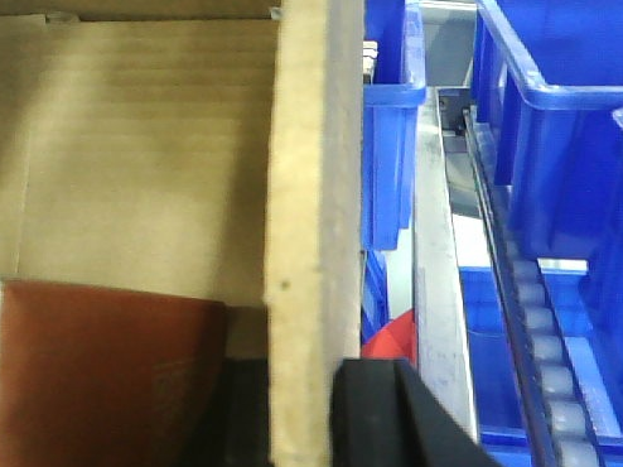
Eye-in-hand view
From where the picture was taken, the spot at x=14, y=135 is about 292 mm away.
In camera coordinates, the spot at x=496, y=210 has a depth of 660 mm.
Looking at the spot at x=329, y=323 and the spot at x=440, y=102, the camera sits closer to the spot at x=329, y=323.
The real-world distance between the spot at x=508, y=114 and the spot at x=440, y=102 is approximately 267 mm.
